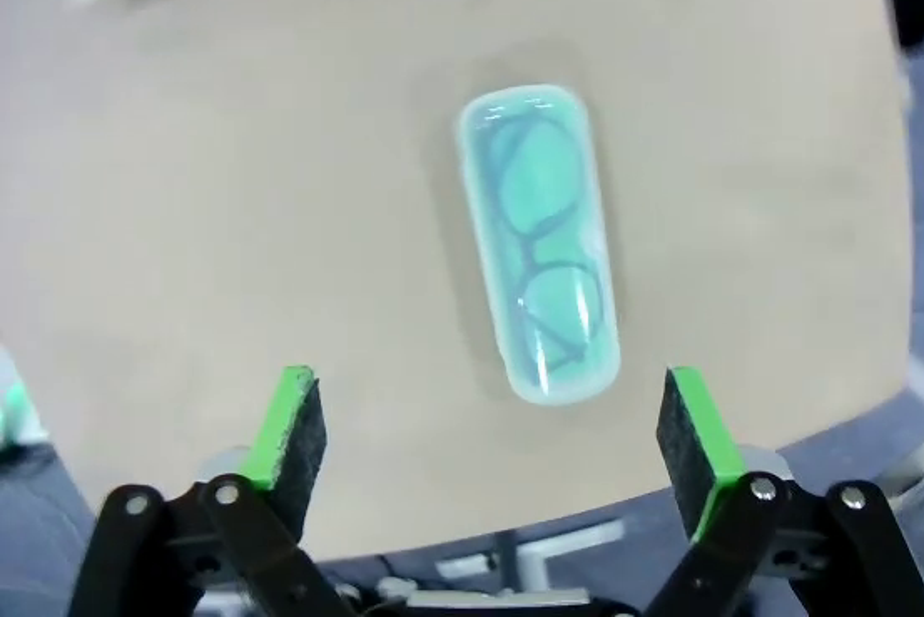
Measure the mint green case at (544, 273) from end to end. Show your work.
Real span ≈ 16.0 cm
Opposite edges: (516, 87), (565, 403)
Apparent span = √((565 - 516)² + (403 - 87)²) = 320 px
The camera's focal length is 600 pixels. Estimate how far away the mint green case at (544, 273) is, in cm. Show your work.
Depth = focal length · real span / apparent span = 600 · 16.0 / 320 = 30.0 cm
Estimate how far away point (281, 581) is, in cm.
6.9
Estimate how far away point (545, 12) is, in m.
0.284
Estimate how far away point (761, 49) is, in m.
0.302
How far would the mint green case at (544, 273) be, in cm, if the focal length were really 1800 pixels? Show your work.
Depth = focal length · real span / apparent span = 1800 · 16.0 / 320 = 90.0 cm
